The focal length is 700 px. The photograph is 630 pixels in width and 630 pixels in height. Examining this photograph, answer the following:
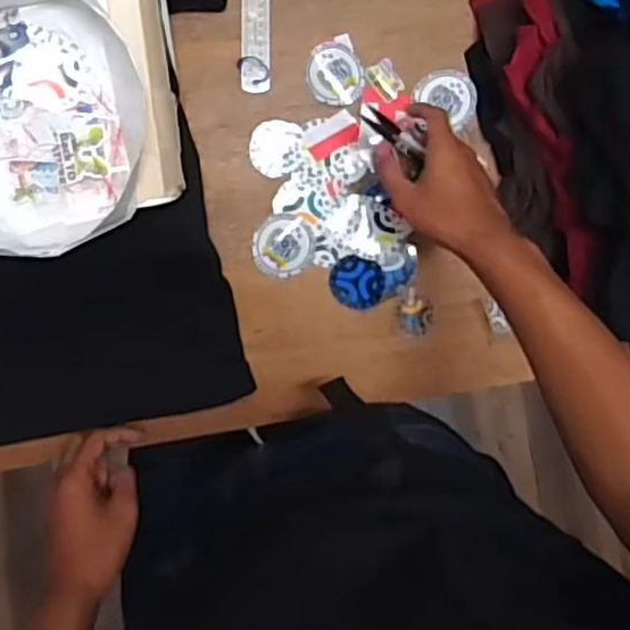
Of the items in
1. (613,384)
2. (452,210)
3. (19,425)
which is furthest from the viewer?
(19,425)

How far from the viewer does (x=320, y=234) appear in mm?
706

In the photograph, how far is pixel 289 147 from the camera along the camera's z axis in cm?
68.6

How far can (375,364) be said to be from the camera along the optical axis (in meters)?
0.734

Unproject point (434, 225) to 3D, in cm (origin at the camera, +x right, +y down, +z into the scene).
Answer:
(9.6, -7.7, 57.9)

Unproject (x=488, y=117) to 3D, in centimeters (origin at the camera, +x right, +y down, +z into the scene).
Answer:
(17.4, -20.3, 70.3)

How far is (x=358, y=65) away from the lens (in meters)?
0.683

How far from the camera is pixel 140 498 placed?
25.54 inches

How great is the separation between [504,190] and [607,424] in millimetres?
299

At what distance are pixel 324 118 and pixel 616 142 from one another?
10.44 inches

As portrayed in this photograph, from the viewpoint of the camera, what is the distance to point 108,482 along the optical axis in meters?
0.656

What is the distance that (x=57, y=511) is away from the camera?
602mm

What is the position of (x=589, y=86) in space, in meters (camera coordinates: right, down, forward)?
(0.231, -0.196, 0.590)

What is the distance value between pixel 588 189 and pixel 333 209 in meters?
0.232

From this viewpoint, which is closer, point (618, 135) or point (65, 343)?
point (618, 135)

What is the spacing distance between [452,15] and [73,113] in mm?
405

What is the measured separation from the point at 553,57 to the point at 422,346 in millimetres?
303

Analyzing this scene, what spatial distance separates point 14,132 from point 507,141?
1.517 feet

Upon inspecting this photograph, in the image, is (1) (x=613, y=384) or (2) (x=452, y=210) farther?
(2) (x=452, y=210)

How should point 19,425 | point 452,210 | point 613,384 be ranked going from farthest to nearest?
point 19,425, point 452,210, point 613,384

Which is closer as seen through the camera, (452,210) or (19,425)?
(452,210)

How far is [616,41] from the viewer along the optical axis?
0.558 meters

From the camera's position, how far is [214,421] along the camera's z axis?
0.718 m
